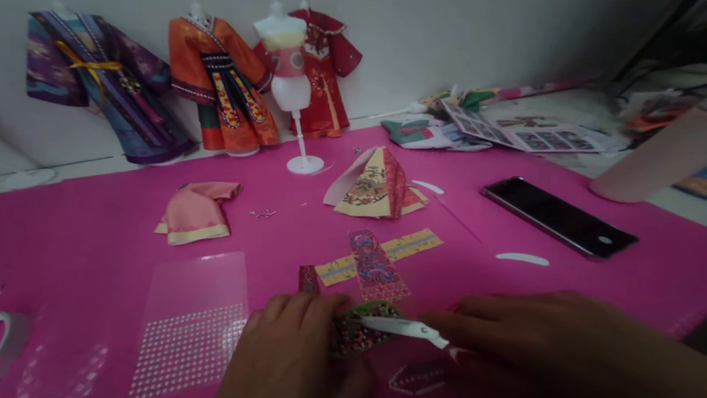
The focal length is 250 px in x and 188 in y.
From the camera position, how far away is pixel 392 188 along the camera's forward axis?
13.29 inches

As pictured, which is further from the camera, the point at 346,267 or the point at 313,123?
the point at 313,123

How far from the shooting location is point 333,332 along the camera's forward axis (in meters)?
0.208

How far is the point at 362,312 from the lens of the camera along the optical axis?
0.224 m

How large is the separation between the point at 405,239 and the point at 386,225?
3.4cm

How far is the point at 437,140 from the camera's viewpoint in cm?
46.7

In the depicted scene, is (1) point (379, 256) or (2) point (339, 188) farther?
(2) point (339, 188)

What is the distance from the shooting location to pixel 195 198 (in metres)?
0.304

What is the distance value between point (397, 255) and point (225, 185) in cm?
26.3

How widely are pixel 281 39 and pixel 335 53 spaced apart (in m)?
0.228

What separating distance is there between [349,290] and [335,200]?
153 millimetres

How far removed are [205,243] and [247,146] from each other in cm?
23.4

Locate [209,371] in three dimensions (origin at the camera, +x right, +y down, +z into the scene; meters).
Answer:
(-0.113, 0.179, 0.178)

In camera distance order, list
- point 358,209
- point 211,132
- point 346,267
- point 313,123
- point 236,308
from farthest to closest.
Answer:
1. point 313,123
2. point 211,132
3. point 358,209
4. point 346,267
5. point 236,308

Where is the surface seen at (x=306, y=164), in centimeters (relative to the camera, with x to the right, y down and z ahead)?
(-8.1, -7.8, 41.0)

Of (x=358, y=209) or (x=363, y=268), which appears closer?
(x=363, y=268)

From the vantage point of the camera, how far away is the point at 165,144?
37.3cm

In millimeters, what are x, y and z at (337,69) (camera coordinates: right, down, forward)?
(-31, -309, 450)

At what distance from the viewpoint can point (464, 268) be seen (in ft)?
0.889

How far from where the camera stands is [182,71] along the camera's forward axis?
0.989 ft

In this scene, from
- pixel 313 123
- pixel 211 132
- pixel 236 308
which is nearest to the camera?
pixel 236 308

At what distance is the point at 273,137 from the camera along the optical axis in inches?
16.81

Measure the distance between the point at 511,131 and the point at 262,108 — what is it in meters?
0.505
